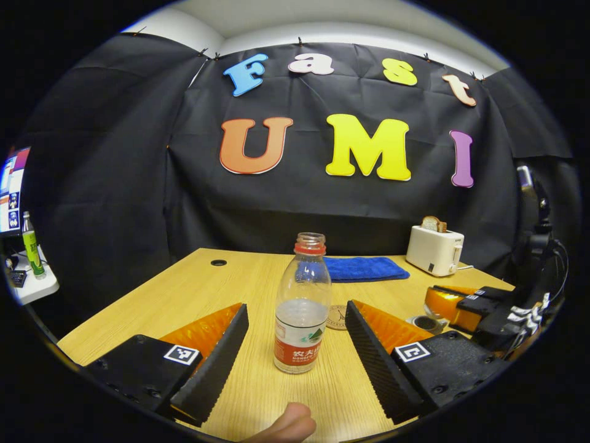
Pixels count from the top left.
[request] Depth of pixel (246, 256) from the viewer? (Unit: meters)
[reply] 0.664
[request] If I'm looking through this camera, how far away is pixel (270, 88)? (Unit: meters)
[reply] 0.701
[request] Estimate depth: pixel (358, 141). (Unit: meters)
[reply] 0.658
